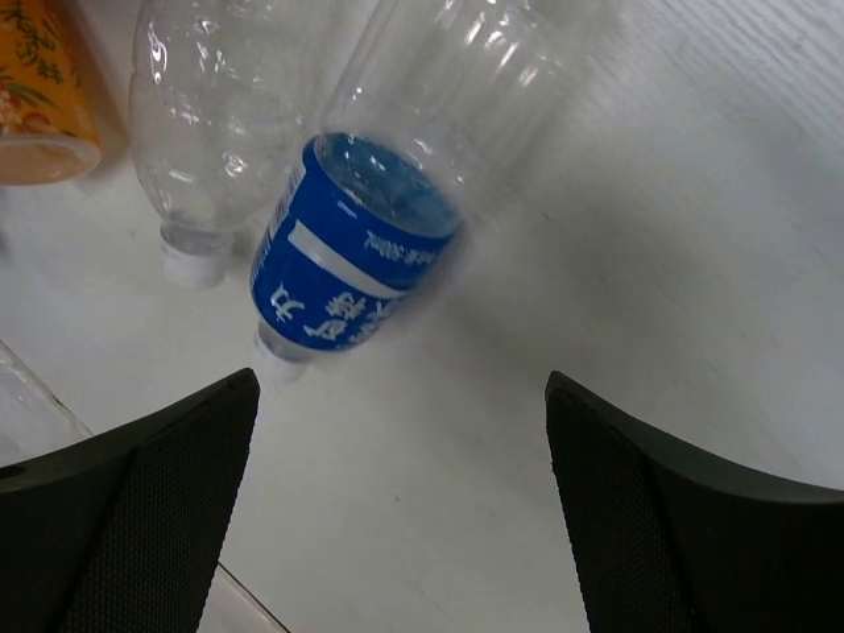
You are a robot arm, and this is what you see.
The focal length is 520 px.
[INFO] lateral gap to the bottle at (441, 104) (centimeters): 1.3 right
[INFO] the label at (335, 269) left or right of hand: left
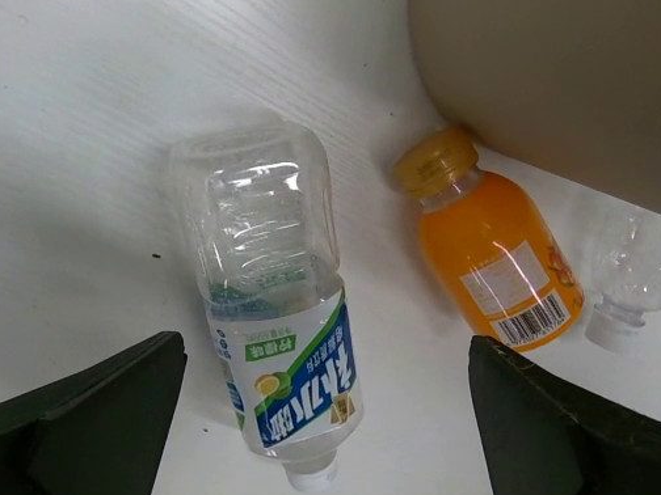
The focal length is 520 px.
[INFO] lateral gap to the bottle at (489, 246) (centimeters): 7.6 right
